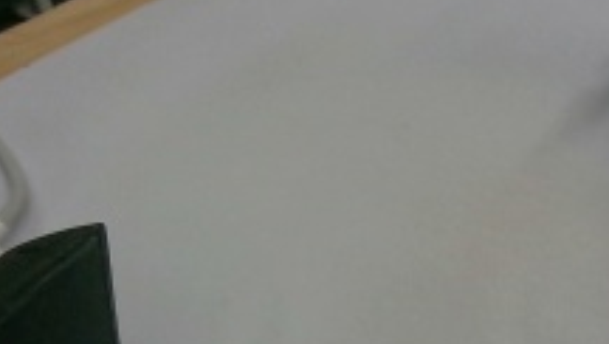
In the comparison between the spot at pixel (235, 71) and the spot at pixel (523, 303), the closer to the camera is the spot at pixel (523, 303).
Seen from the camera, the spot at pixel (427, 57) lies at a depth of 410 millimetres.
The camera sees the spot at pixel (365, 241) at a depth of 288 millimetres.
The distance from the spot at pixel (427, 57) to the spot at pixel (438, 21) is 52 millimetres.
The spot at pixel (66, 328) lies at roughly 79 millimetres from the camera.
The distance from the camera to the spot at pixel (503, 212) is 296 millimetres.
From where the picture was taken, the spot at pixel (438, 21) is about 447 millimetres away.
